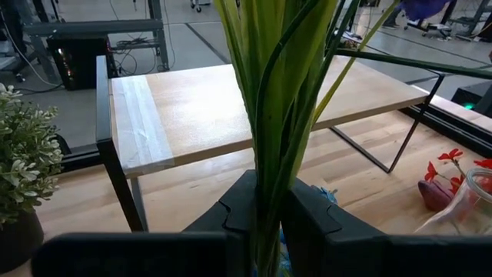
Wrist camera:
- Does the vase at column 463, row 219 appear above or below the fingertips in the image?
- The vase at column 463, row 219 appears below the fingertips in the image.
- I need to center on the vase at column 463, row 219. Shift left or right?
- That's right.
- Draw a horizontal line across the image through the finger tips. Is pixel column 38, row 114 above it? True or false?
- True.
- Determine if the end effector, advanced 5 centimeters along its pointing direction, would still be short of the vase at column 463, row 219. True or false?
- True.
